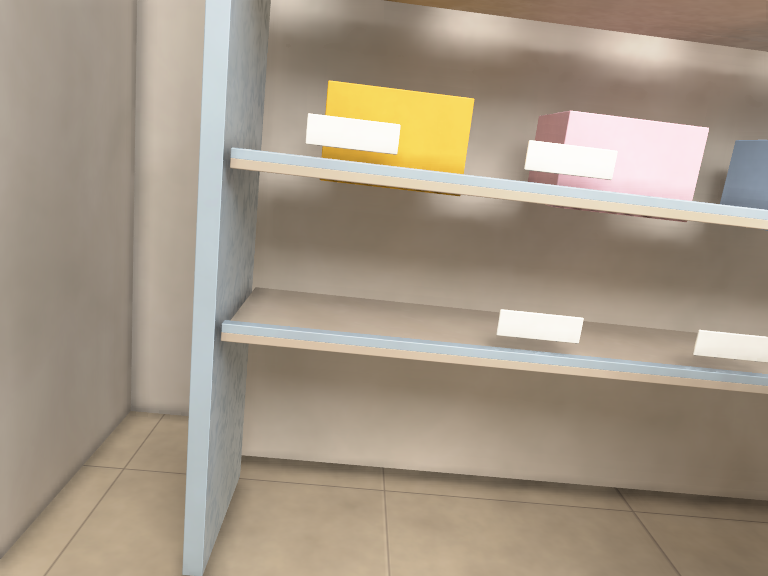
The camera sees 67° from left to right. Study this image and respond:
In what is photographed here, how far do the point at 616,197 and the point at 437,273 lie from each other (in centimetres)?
49.9

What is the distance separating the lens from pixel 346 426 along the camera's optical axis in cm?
140.0

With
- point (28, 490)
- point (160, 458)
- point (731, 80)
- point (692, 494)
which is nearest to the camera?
point (28, 490)

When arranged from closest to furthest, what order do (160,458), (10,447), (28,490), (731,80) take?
(10,447), (28,490), (731,80), (160,458)

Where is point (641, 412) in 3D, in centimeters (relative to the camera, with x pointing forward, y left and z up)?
(141.7, -62.4, -30.2)

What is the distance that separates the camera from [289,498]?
129.6cm

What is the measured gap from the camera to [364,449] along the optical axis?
141.6cm

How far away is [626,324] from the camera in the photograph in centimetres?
136.2

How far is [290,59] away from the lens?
1201 millimetres

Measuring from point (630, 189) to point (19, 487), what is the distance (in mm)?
1210

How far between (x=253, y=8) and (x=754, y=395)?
1.399 m

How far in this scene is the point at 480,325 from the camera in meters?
1.125

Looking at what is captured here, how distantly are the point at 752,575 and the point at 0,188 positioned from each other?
1595 millimetres

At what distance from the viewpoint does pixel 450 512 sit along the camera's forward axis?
4.314 ft

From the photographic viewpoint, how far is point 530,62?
1218 millimetres

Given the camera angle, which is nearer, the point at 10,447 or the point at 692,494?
the point at 10,447

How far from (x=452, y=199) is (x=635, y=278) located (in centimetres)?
46.2

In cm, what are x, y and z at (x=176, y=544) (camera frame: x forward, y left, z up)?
(111.4, 39.5, -48.9)

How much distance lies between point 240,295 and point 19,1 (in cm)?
58.1

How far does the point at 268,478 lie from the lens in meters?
1.362

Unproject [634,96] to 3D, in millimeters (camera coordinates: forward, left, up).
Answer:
(1241, -532, 406)

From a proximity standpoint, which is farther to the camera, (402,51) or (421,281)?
(421,281)

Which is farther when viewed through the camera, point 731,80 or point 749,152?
point 731,80
